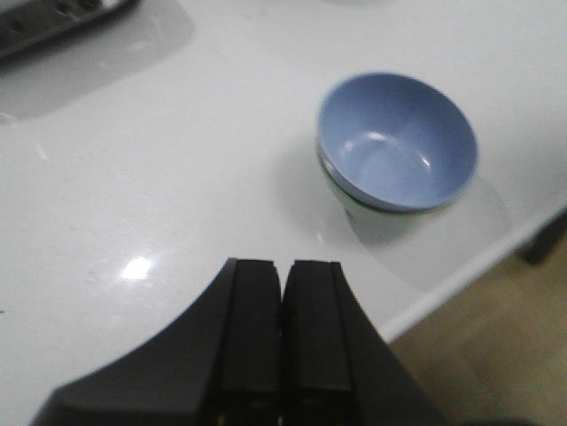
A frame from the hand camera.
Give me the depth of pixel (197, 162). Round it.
Roughly 44 centimeters
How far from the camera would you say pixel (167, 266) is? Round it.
Roughly 38 centimeters
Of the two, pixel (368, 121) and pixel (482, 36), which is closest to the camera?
Pixel (368, 121)
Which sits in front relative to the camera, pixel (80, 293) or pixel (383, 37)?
Pixel (80, 293)
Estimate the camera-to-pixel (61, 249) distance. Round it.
Roughly 39 centimeters
